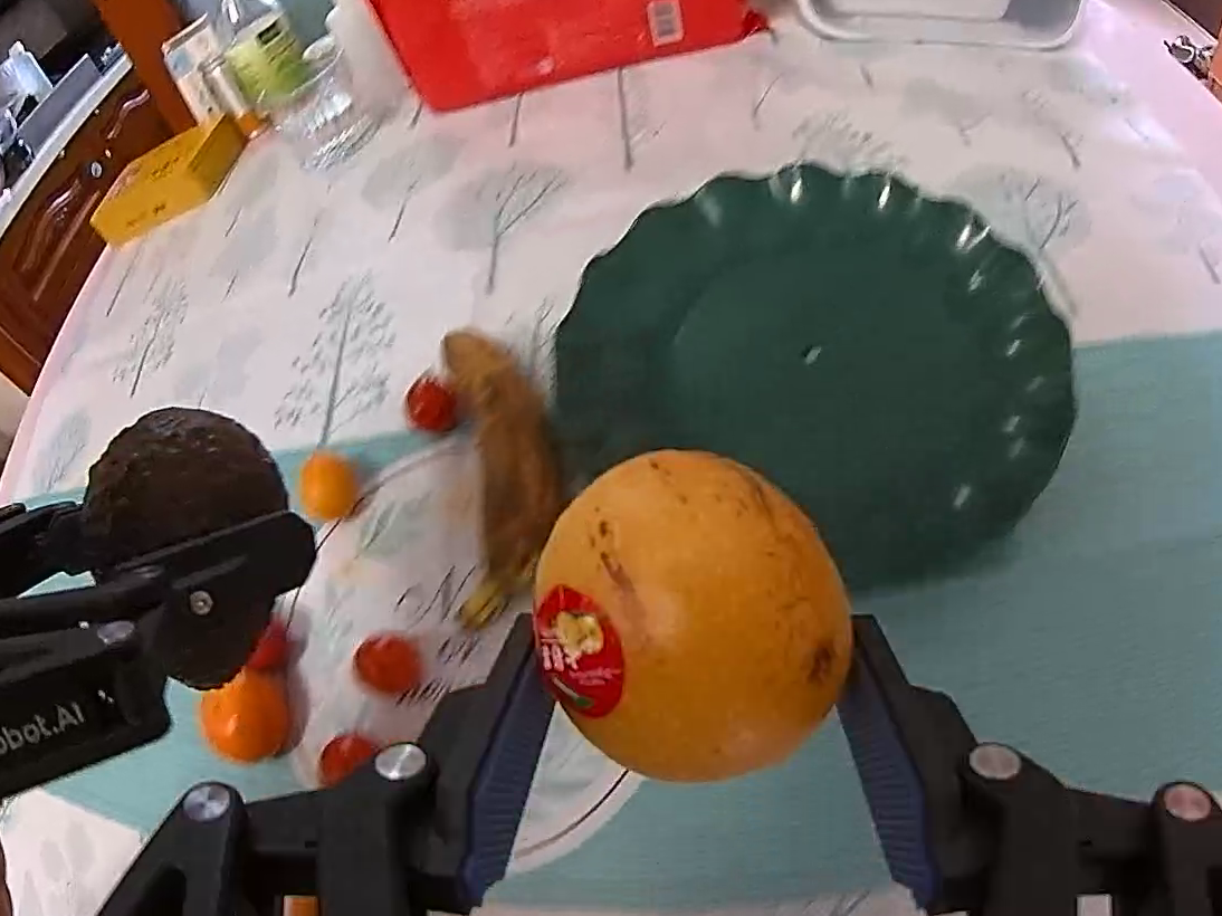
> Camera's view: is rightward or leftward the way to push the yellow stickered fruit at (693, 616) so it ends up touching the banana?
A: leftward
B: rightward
A
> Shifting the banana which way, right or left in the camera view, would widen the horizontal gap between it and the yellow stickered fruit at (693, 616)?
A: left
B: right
A
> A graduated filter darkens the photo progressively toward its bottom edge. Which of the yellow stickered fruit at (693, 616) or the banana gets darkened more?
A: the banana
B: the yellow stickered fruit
B
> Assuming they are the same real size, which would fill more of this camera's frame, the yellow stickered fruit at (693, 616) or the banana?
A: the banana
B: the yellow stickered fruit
B
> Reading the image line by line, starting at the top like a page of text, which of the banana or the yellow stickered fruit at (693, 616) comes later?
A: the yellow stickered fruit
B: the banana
A
